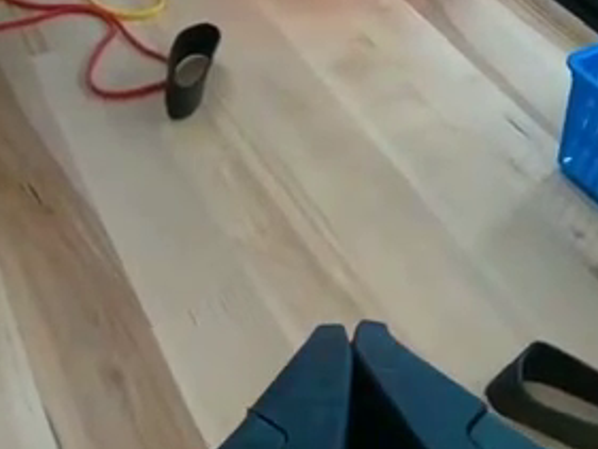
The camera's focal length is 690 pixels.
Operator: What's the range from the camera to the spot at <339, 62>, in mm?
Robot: 376 millimetres
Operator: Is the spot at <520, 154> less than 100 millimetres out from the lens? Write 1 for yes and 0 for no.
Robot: 0
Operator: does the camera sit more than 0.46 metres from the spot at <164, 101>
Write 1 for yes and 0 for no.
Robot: 0
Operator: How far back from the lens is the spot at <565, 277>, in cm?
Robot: 29.2 centimetres
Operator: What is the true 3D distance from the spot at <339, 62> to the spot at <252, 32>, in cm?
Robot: 5.2 centimetres
